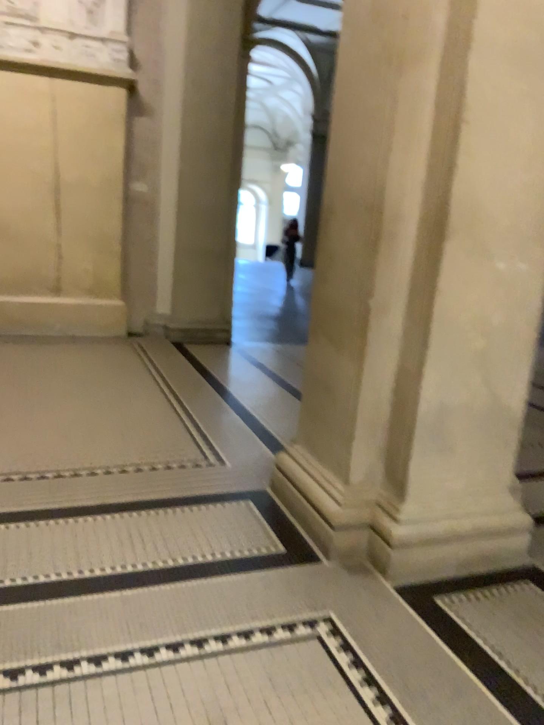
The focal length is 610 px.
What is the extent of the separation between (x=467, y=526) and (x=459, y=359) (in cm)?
73

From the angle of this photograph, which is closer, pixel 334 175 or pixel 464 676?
pixel 464 676

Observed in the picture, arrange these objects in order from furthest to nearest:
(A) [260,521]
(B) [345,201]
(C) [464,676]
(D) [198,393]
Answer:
(D) [198,393] > (A) [260,521] > (B) [345,201] > (C) [464,676]

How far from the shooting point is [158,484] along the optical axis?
10.3ft

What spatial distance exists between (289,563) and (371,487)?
0.48m

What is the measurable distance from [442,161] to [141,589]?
6.40 feet

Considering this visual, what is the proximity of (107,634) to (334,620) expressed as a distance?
0.78 meters

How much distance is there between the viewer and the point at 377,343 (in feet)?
8.17

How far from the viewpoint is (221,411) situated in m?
4.39

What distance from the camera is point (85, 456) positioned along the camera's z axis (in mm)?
3455

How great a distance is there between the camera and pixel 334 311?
8.87 ft

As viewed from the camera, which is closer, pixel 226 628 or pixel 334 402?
pixel 226 628

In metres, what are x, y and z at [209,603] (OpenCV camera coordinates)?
(-0.23, 0.88, 2.20)

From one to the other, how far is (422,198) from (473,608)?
1.59 metres

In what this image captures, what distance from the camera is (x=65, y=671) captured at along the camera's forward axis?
1.84 meters

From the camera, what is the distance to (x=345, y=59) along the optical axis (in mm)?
2625

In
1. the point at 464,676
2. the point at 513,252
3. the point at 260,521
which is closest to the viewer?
the point at 464,676

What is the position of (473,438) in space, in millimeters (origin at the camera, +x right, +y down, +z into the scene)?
(839, 330, 2562)

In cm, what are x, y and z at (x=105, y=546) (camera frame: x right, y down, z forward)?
(-70, 77, 252)

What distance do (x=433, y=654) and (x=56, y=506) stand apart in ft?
5.75

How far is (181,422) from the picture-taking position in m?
4.12

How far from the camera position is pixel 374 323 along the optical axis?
2467 millimetres

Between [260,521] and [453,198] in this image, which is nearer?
[453,198]
